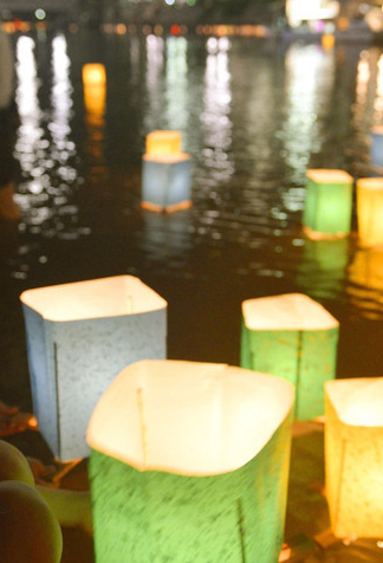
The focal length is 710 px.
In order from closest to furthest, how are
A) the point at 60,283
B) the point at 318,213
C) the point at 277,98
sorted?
the point at 60,283 → the point at 318,213 → the point at 277,98

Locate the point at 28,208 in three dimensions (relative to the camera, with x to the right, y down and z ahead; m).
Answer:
(-1.67, -0.75, 7.18)

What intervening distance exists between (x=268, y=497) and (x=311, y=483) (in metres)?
1.02

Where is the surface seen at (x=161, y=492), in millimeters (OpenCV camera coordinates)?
(-82, 571, 1953)

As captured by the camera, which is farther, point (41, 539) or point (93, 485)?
point (93, 485)

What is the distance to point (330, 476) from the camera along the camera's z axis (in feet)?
9.04

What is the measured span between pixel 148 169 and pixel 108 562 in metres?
5.38

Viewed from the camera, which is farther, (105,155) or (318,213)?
(105,155)

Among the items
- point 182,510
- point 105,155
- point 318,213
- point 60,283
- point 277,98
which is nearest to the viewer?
point 182,510

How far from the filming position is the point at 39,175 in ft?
28.3

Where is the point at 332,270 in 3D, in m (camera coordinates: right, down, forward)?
(1.11, -0.09, 5.55)

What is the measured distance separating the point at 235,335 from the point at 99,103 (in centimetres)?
1170

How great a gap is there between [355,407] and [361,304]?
7.61 ft

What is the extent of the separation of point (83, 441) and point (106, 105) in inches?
493

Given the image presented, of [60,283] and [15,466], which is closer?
[15,466]

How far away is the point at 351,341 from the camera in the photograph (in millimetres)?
4388

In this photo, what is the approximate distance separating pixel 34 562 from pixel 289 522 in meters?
1.47

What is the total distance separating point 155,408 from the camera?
2.20 metres

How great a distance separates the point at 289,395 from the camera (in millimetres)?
2143

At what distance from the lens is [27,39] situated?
1998 inches

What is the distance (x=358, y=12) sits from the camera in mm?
56276

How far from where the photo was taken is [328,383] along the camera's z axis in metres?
2.77

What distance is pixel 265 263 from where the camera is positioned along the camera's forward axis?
5.70 metres
